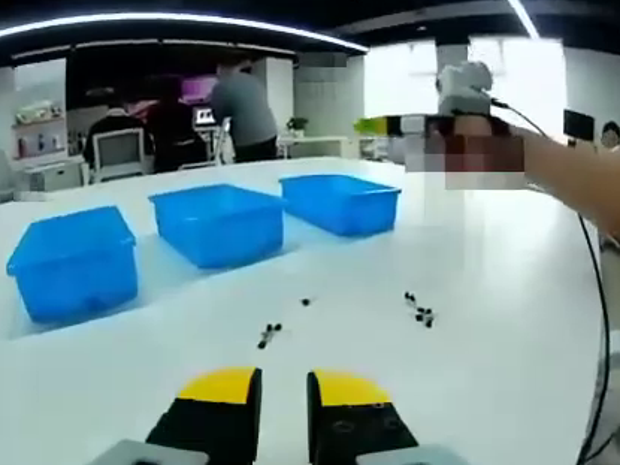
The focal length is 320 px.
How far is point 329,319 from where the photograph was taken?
0.756ft

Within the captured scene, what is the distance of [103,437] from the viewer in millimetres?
108

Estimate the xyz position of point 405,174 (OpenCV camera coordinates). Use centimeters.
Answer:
(30.8, -18.3, 96.2)

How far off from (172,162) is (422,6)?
141.49 inches

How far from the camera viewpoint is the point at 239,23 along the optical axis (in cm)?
345.5

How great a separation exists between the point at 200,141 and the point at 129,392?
2.42m

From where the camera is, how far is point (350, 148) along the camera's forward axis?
4.39 m

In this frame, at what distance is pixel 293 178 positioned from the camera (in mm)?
518

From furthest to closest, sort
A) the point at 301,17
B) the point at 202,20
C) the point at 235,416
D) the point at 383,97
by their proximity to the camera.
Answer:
the point at 383,97, the point at 301,17, the point at 202,20, the point at 235,416

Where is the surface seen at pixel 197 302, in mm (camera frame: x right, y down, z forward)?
(-92, 59, 245)

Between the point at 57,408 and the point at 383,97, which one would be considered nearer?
the point at 57,408

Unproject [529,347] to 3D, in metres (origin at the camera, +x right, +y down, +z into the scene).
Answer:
(0.166, 0.084, 0.181)

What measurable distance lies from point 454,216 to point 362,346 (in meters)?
0.39

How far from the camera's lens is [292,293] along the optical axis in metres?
0.27

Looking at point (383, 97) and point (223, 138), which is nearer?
point (223, 138)

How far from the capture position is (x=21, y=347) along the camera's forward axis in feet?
0.49

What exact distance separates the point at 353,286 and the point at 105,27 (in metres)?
4.73

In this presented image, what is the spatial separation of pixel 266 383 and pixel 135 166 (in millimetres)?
2665

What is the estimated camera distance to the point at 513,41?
319.3 cm

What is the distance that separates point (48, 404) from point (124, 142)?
8.655 ft

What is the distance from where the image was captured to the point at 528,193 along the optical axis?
2.527ft

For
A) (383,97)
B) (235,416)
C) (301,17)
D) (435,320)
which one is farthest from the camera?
(383,97)

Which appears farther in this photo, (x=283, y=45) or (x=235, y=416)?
(x=283, y=45)
